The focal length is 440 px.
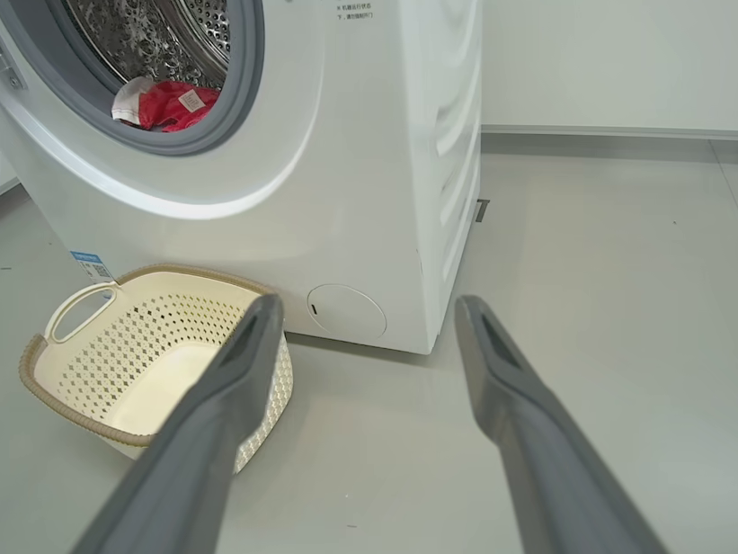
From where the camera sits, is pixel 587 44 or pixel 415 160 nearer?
pixel 415 160

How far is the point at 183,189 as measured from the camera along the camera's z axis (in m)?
0.535

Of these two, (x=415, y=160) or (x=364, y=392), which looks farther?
(x=364, y=392)

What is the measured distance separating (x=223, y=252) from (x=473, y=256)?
406mm

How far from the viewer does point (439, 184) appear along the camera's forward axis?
51.3 cm

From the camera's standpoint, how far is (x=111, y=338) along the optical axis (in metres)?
0.587

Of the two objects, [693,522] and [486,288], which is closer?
[693,522]

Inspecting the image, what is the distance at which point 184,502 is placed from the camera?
0.205 feet

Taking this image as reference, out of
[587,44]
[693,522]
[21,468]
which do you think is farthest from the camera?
[587,44]

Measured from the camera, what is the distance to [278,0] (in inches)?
14.74

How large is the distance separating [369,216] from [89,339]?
0.411 m

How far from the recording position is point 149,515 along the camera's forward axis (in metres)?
0.058

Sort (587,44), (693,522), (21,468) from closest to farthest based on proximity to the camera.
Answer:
(693,522), (21,468), (587,44)

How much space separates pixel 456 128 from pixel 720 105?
51.9 centimetres

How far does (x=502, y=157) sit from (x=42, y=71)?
0.865m

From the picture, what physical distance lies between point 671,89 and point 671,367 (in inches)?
20.17

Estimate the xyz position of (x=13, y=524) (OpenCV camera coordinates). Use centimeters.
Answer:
(-41.5, 28.9, 46.5)

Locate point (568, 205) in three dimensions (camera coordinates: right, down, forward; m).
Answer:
(0.363, -0.131, 0.826)

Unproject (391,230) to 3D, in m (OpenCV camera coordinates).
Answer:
(0.021, -0.048, 0.456)

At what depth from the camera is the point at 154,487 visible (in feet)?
0.203

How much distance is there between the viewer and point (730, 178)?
81.7 cm

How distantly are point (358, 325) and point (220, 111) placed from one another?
0.956 feet

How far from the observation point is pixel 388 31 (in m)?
0.349
